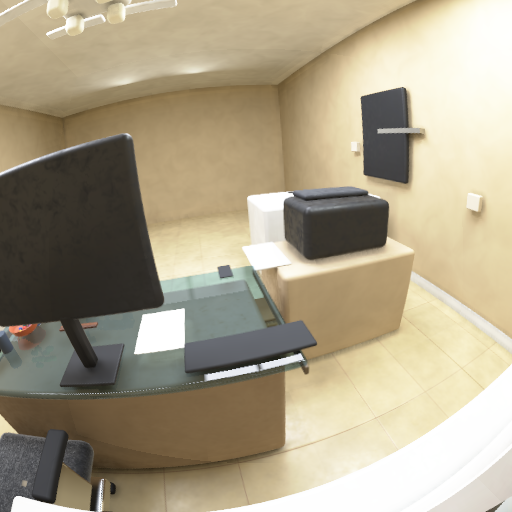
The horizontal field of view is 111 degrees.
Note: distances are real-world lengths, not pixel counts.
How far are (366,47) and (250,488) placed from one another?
160.47 inches

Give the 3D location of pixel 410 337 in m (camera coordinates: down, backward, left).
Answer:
(0.643, -1.768, -1.219)

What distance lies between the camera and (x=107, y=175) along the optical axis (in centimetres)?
58.2

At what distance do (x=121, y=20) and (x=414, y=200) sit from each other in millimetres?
2872

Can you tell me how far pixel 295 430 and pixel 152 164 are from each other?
568.8 cm

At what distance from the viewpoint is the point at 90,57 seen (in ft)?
7.101

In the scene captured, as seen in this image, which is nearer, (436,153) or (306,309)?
(306,309)

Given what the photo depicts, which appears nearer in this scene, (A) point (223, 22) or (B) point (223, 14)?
(B) point (223, 14)

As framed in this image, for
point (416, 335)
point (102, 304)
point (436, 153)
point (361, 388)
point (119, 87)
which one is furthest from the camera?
point (119, 87)

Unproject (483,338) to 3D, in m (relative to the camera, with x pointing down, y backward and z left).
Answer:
(0.684, -1.536, -1.885)

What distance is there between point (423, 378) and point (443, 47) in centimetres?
265.5

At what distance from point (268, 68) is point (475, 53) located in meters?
3.775

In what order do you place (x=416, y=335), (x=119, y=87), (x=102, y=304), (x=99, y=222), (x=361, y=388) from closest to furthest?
1. (x=99, y=222)
2. (x=102, y=304)
3. (x=361, y=388)
4. (x=416, y=335)
5. (x=119, y=87)

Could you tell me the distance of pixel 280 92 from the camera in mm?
5210

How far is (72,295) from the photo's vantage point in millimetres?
667

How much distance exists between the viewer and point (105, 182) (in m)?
0.587

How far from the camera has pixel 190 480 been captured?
0.953m

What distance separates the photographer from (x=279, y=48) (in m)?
3.033

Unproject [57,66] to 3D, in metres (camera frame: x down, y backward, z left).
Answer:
(-2.378, -2.022, 2.491)

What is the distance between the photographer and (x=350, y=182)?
3.468 meters

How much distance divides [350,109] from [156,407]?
146.54 inches

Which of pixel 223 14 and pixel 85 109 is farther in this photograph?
pixel 85 109

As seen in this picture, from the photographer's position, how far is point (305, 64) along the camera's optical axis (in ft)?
12.415
